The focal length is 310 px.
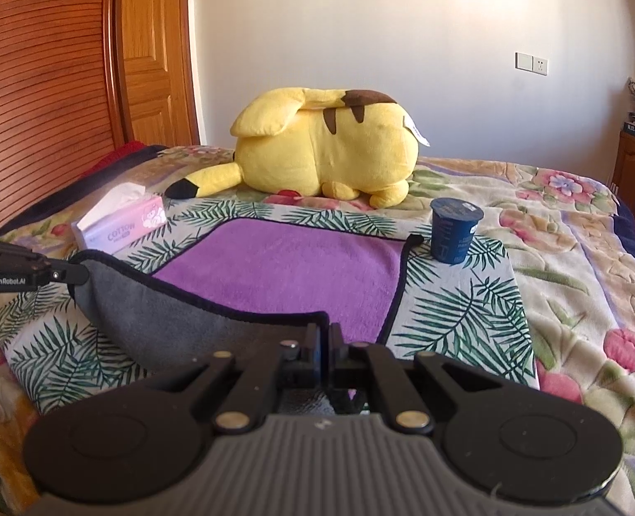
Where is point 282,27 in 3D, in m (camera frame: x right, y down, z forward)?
(-0.193, -1.225, 1.287)

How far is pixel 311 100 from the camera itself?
1.769 feet

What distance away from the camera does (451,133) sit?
1.307 metres

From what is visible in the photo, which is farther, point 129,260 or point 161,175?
point 161,175

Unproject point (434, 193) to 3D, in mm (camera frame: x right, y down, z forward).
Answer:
(240, -133, 589)

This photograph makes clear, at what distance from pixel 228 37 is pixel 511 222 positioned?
176.4 cm

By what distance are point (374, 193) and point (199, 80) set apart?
5.550ft

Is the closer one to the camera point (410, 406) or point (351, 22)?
point (410, 406)

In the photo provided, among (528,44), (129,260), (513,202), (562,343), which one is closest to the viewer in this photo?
(562,343)

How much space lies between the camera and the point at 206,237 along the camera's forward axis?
0.423 metres

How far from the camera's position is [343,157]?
539 millimetres

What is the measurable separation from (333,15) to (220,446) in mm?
1682

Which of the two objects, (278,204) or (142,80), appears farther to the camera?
(142,80)

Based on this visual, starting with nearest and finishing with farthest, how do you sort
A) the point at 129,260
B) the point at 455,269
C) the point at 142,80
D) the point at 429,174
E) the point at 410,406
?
1. the point at 410,406
2. the point at 455,269
3. the point at 129,260
4. the point at 429,174
5. the point at 142,80

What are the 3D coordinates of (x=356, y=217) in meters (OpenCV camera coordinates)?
(0.059, -0.061, 0.460)

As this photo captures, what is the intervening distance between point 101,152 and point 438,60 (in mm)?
1430

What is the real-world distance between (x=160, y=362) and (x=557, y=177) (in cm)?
90.1

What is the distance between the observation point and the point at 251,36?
136.2cm

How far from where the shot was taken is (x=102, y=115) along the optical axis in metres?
0.709

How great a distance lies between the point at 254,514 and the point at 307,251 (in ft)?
1.142

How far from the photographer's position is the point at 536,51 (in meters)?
0.897

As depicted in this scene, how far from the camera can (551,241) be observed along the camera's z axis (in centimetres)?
42.2

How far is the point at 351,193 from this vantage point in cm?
57.4
